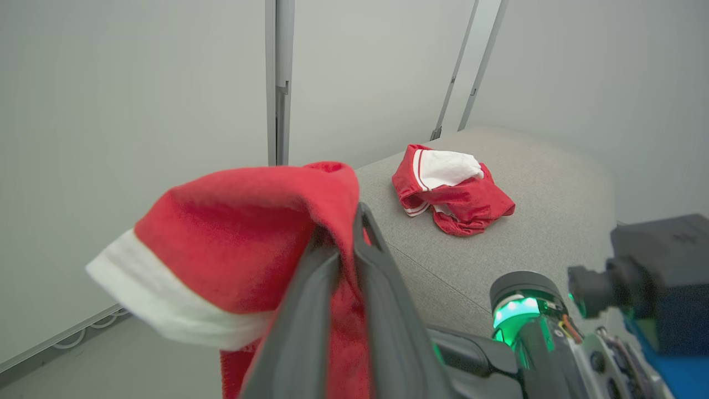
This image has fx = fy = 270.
- How far away from the viewer does the point at (x=89, y=38) sit? A rough figure will do.
- 37 cm
- Which is further off, the point at (x=518, y=158) or the point at (x=239, y=18)?
- The point at (x=518, y=158)
- What's the distance from my viewpoint to the point at (x=112, y=232)? A rough figure will do.
- 50 cm
